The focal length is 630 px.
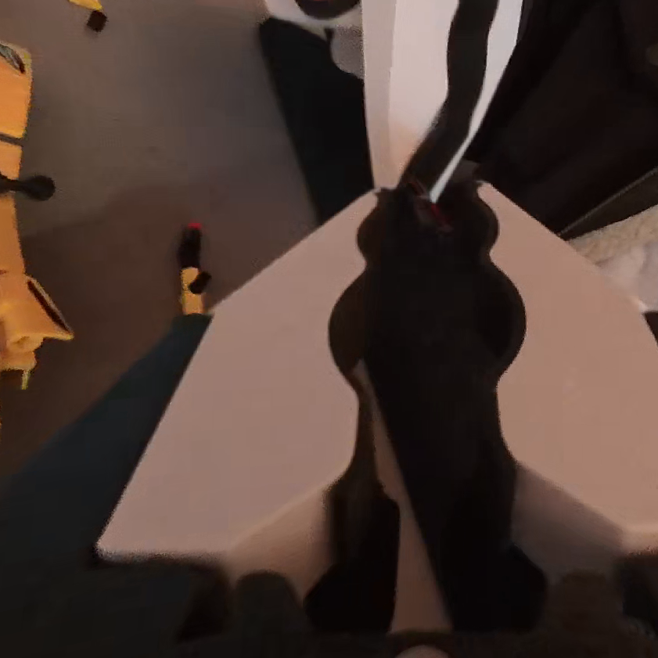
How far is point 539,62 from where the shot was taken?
1.217ft

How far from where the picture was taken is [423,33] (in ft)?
0.460

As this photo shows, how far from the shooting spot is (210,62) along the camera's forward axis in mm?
392

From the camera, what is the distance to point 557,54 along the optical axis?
36.0 centimetres

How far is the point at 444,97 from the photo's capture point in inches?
5.87

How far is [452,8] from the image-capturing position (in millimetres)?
143

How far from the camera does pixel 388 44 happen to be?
5.43 inches
